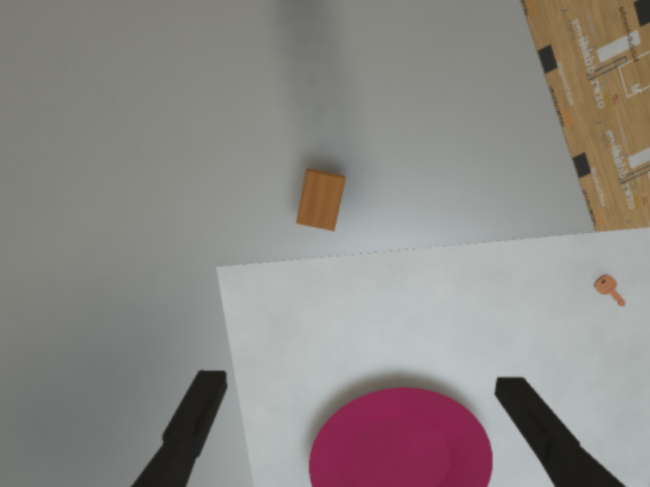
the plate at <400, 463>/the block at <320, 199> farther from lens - The plate.
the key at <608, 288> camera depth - 41 centimeters.
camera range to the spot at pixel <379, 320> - 42 centimeters.
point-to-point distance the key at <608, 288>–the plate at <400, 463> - 28 centimeters.
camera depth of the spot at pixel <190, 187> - 39 centimeters.
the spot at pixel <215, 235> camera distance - 40 centimeters.
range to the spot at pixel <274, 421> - 45 centimeters.
